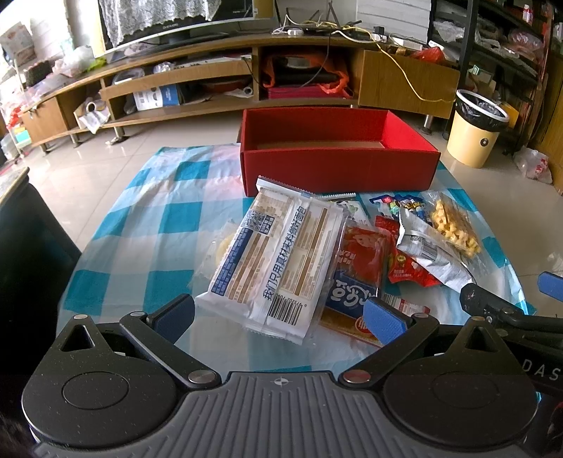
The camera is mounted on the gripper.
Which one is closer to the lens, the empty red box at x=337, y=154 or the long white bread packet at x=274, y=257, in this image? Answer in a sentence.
That's the long white bread packet.
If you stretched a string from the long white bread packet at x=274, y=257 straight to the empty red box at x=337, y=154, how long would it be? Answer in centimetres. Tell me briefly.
17.2 centimeters or so.
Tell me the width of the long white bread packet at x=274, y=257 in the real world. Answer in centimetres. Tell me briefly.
The long white bread packet at x=274, y=257: about 9.1 centimeters.
